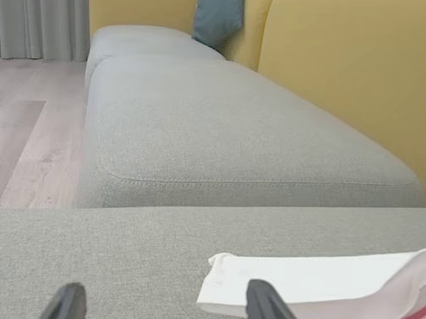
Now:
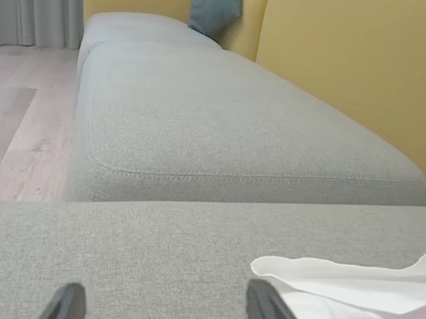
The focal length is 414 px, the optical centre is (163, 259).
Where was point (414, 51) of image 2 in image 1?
[407, 61]
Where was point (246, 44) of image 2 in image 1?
[248, 54]
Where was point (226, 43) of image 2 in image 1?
[228, 54]
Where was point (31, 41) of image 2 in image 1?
[39, 55]
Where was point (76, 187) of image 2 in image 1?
[87, 195]
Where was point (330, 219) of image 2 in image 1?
[322, 220]
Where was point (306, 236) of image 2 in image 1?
[298, 236]
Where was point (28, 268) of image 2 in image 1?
[48, 266]
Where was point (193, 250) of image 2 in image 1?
[196, 249]
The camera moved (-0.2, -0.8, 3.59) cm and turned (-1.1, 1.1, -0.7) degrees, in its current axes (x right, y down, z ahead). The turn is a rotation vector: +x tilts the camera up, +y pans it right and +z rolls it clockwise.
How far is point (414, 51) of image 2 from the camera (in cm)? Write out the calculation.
Match in image 1: (407, 61)
Lens distortion: too large to triangulate
Depth by eye ≈ 73.5 cm
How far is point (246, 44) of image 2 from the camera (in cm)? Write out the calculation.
Match in image 1: (248, 54)
Lens distortion: small
Without the rotation = (248, 54) rotated by (1.1, -1.1, 0.7) degrees = (243, 46)
Shift in x = 243 - 246 = -3 px, too small to triangulate
Depth by eye ≈ 156.7 cm
